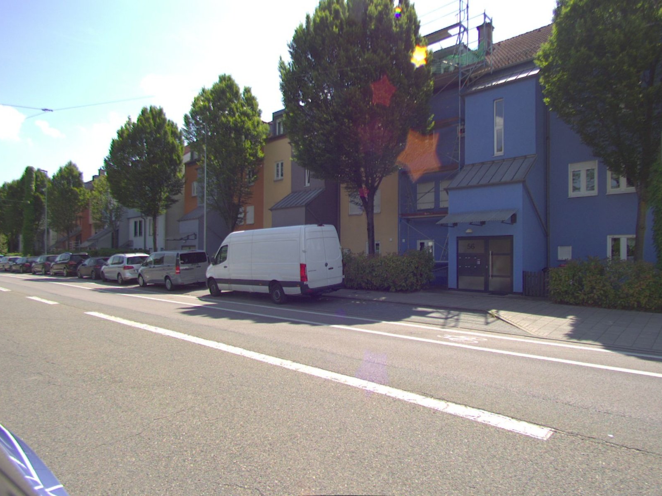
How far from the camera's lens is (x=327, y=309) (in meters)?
13.3

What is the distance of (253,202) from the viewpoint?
96.4 ft

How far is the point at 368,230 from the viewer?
18962 mm

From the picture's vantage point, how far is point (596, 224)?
14626 mm

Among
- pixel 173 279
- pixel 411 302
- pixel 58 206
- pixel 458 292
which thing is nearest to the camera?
pixel 411 302

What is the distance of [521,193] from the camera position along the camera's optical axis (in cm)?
1410

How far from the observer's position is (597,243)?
47.9ft

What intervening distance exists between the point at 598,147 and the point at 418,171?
7.77 m

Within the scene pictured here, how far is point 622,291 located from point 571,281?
4.29 feet

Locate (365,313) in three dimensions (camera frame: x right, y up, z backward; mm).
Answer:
(1012, -1875, -12067)

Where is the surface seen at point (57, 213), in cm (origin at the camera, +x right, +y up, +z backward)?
(-2865, 350, -4453)

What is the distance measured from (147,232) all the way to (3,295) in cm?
2438

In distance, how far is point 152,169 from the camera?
101 feet

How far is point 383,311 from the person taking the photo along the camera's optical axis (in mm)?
12344

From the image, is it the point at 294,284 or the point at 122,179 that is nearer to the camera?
the point at 294,284

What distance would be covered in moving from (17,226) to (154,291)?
42.1m

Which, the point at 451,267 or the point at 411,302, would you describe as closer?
the point at 411,302

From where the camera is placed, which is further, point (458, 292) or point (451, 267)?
point (451, 267)

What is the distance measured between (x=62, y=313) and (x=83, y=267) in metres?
20.9

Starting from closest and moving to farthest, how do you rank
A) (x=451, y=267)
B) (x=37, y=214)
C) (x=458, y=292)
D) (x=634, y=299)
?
(x=634, y=299)
(x=458, y=292)
(x=451, y=267)
(x=37, y=214)

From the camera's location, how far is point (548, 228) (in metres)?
15.6

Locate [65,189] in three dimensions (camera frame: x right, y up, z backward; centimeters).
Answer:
(-2766, 601, -4436)

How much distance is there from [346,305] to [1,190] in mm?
61200
